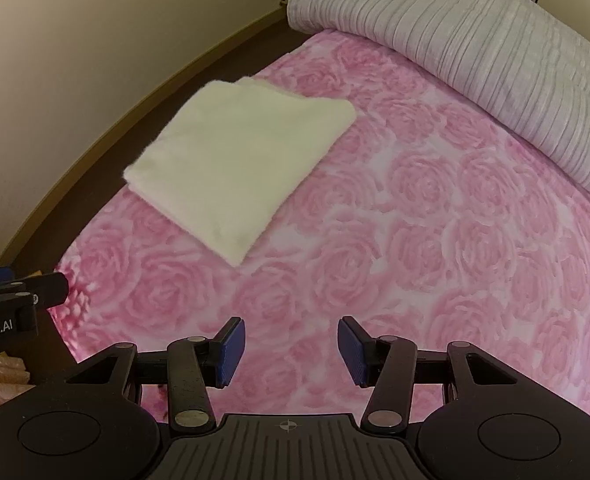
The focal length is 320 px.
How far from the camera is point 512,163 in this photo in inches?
19.63

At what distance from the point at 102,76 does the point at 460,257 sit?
1.45 metres

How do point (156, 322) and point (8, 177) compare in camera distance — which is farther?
point (8, 177)

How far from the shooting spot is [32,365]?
0.96 metres

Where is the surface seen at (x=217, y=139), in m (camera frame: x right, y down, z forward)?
(-0.127, -0.166, 0.508)

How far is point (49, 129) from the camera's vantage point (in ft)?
3.35

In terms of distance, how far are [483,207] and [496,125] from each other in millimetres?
210

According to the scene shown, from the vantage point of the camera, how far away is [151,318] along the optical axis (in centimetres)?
42.6

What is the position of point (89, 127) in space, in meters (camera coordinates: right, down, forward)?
(-0.925, -0.515, 1.197)

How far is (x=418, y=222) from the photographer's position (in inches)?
18.06

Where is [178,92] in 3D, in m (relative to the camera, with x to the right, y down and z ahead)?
(-0.598, -0.773, 1.497)

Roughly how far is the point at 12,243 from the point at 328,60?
5.033 feet

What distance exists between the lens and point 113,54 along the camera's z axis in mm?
1068

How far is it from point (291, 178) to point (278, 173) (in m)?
0.02

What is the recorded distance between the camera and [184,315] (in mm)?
424

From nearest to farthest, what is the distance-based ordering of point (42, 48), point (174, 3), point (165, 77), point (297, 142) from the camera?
1. point (297, 142)
2. point (42, 48)
3. point (174, 3)
4. point (165, 77)

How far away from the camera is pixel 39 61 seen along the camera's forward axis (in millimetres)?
792

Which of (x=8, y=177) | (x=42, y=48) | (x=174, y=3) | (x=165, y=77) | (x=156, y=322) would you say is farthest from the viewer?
(x=165, y=77)

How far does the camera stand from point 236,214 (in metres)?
0.46

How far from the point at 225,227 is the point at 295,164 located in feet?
0.48

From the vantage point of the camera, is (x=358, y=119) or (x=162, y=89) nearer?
(x=358, y=119)

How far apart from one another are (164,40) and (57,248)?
3.576ft

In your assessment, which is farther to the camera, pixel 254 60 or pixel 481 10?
pixel 254 60
